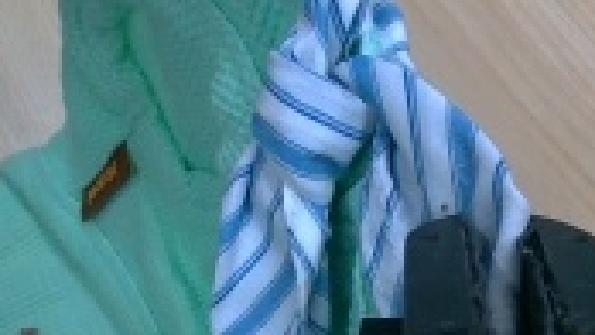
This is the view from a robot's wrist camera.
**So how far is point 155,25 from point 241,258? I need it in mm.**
58

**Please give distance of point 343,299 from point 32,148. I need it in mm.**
204

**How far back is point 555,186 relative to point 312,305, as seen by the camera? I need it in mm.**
193

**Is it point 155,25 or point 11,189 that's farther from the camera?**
point 11,189

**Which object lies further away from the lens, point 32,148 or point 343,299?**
point 32,148

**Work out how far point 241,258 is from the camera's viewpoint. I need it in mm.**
111

